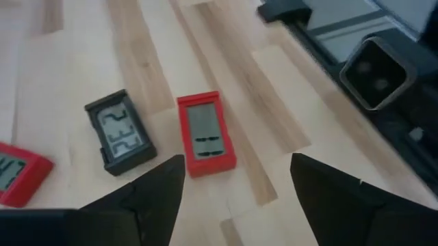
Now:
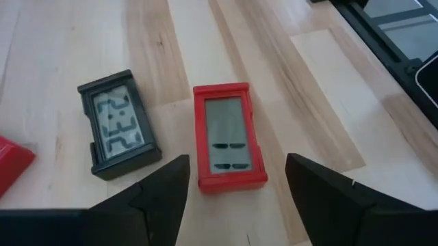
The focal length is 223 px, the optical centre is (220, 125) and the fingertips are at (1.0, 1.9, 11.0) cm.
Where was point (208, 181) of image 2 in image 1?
[193, 165]
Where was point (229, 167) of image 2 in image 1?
[209, 154]
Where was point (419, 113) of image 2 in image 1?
[350, 104]
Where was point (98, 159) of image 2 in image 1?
[108, 159]
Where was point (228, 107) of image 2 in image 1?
[205, 111]
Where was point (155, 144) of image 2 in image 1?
[150, 143]
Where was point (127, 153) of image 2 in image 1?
[130, 152]
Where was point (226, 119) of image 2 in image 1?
[204, 119]
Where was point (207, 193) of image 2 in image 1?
[193, 174]
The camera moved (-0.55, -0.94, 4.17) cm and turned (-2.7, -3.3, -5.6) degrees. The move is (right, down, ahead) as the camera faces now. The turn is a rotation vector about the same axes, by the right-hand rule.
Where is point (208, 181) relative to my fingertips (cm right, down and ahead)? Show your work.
Same point in image 1: (193, 165)
Lens distortion: small
Without the rotation = (193, 165) rotated by (2.7, 3.3, 5.6) degrees = (203, 152)
Disparity in y = 152 - 181 = -29 px
Pixels from centre = 152 - 125 = 27 px
Depth = (focal length * move down - pixels from centre * move ahead) / disparity = (223 * (-0.94) - 27 * 4.17) / (-29) = (-209.62 - 112.59) / (-29) = -322.21 / (-29) = 11.1 cm
Right of the camera = (x - centre x) * depth / focal length = (208 - 220) * 11.1 / 223 = -0.6 cm
Down from the camera = (y - centre y) * depth / focal length = (181 - 125) * 11.1 / 223 = 2.8 cm
From the fingertips = (right, down, depth) - fingertips = (-0.6, 2.8, 11.1) - (1.0, 1.9, 11.0) = (-1.6, 0.9, 0.1) cm
Between the fingers? yes
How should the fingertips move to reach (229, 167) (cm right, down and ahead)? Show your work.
Same point in image 1: (209, 154)
Lens distortion: small
Without the rotation = (209, 154) rotated by (2.7, 3.3, 5.6) degrees = (220, 143)
Disparity in y = 143 - 167 = -24 px
Pixels from centre = 143 - 125 = 18 px
Depth = (focal length * move down - pixels from centre * move ahead) / disparity = (223 * (-0.94) - 18 * 4.17) / (-24) = (-209.62 - 75.06) / (-24) = -284.68 / (-24) = 11.9 cm
Right of the camera = (x - centre x) * depth / focal length = (229 - 220) * 11.9 / 223 = 0.5 cm
Down from the camera = (y - centre y) * depth / focal length = (167 - 125) * 11.9 / 223 = 2.2 cm
From the fingertips = (right, down, depth) - fingertips = (0.5, 2.2, 11.9) - (1.0, 1.9, 11.0) = (-0.5, 0.3, 0.9) cm
Between the fingers? maybe
